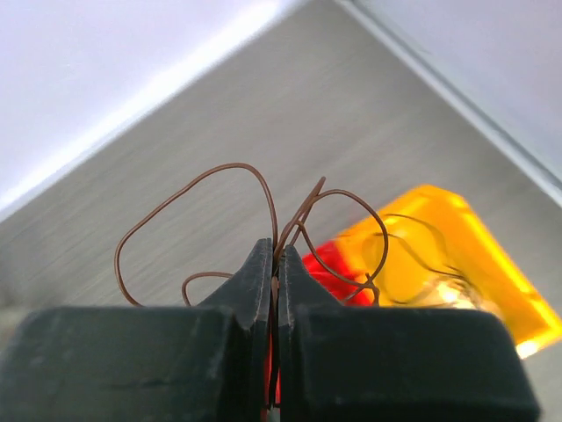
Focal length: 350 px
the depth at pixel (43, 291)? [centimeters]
Looks like 50.7 cm.
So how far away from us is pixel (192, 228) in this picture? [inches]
18.6 in or so.
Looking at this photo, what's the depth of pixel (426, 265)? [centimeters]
I'd estimate 37.6 cm.
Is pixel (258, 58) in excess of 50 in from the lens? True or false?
false
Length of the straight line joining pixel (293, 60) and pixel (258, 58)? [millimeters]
approx 59 mm
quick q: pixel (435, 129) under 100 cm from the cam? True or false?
true
